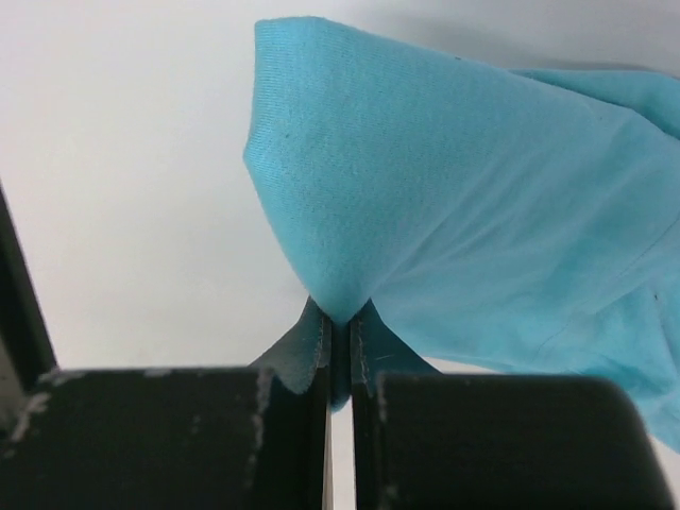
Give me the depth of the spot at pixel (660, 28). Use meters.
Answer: 0.163m
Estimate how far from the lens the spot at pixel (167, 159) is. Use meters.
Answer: 0.215m
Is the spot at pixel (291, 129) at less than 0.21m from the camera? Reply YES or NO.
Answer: YES
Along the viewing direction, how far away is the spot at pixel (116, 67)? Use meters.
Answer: 0.193m
